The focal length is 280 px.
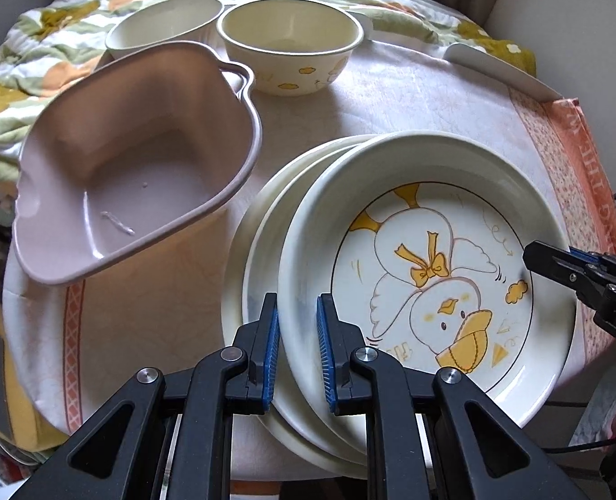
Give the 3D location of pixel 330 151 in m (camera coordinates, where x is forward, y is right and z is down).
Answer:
(0.153, 0.013, -0.057)

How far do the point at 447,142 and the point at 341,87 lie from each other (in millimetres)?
128

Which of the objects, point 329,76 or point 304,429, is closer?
point 304,429

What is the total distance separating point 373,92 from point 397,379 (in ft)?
0.808

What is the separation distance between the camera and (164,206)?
16.2 cm

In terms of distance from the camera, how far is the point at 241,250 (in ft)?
0.415

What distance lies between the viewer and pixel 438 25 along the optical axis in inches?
25.71

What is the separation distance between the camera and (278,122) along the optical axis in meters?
0.197

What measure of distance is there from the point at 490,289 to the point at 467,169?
0.075 meters

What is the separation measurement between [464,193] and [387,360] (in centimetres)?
13.1

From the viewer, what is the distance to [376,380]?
0.221 ft

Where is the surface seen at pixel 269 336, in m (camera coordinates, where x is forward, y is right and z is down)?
(0.092, -0.013, 0.030)

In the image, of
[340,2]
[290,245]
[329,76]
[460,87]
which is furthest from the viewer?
[340,2]

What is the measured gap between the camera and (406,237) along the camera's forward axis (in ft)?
0.487

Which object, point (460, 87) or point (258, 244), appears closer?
point (258, 244)

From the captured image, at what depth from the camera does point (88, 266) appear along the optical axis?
8.5cm

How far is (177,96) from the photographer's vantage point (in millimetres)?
162

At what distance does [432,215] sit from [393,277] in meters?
0.047

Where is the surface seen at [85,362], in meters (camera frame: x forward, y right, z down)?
(0.123, -0.140, 0.075)

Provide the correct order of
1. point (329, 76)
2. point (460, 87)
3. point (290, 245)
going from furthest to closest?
point (460, 87), point (329, 76), point (290, 245)

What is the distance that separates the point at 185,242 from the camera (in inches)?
6.21

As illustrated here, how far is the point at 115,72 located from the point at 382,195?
0.200 m
